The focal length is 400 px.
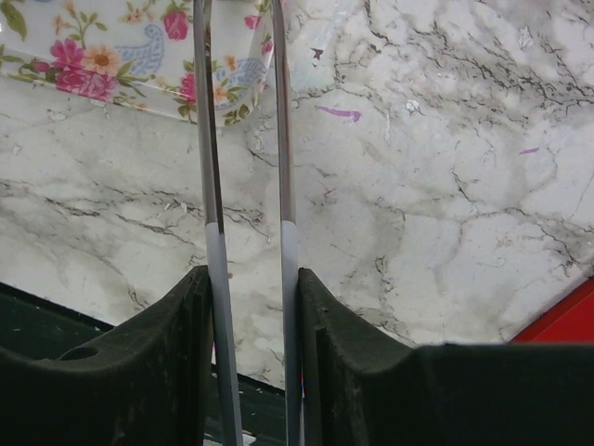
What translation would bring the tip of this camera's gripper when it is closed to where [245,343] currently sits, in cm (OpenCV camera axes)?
(-2.2, 6.5, 13.4)

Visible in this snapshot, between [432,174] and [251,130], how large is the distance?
0.370ft

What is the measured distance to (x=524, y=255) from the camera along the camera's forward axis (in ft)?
0.939

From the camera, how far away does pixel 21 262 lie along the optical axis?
0.234m

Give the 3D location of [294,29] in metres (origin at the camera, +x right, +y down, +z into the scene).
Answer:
(-0.002, -0.099, 0.206)

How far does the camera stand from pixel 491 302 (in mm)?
299

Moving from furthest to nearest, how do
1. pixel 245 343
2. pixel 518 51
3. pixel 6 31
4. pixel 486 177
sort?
pixel 245 343 → pixel 486 177 → pixel 518 51 → pixel 6 31

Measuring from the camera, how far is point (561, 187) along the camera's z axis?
26.9 centimetres

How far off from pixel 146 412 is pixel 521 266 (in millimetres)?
287

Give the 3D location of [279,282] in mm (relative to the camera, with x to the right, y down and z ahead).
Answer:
(-12, 40, 266)

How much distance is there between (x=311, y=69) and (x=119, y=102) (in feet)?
0.328

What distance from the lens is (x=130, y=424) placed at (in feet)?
0.198

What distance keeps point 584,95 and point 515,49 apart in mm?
55

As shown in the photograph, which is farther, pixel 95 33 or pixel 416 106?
pixel 416 106

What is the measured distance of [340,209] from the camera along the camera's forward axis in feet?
0.825

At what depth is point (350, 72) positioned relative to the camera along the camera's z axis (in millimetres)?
219

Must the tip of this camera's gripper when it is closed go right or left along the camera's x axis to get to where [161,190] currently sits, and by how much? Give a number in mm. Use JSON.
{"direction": "left", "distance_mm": 63}

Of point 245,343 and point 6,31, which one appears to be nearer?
point 6,31

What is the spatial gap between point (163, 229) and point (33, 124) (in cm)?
8.9

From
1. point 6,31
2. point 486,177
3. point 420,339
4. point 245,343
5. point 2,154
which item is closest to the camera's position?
point 6,31

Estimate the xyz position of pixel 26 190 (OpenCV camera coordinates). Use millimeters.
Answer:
(-154, -19, 217)

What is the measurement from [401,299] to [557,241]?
0.113 m

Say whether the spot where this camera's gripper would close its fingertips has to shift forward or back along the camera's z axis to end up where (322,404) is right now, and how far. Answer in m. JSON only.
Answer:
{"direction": "back", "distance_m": 0.067}

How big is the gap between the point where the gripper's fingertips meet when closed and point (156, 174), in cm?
11.1

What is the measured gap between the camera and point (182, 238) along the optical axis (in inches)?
9.58

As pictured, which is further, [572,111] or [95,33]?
[572,111]

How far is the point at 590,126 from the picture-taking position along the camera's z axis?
0.834ft
